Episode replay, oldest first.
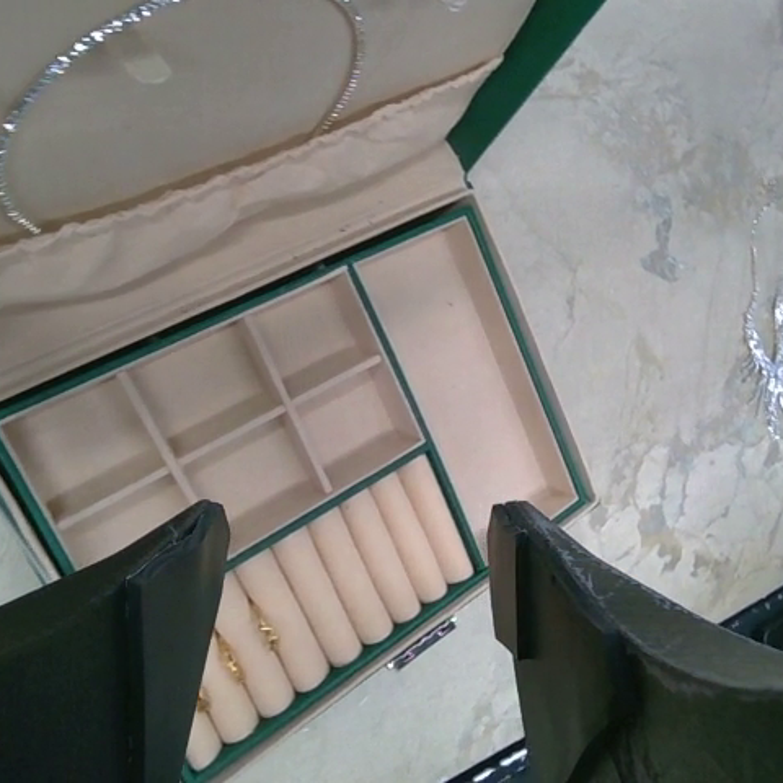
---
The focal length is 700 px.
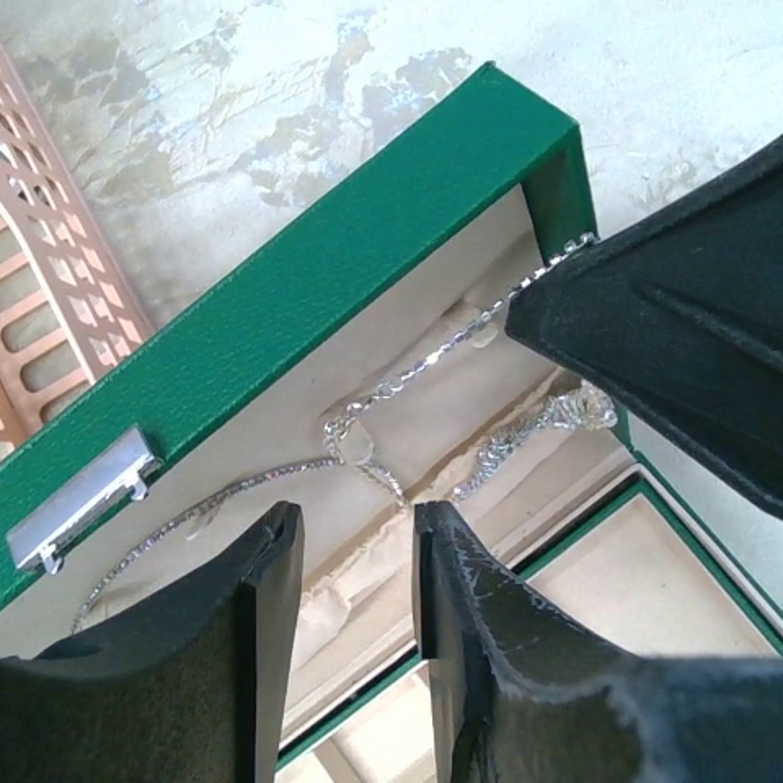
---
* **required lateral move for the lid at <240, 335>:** Left.
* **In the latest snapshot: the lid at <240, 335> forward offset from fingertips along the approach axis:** 0.025 metres.
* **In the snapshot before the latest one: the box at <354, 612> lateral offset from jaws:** Left: 0.013 metres.
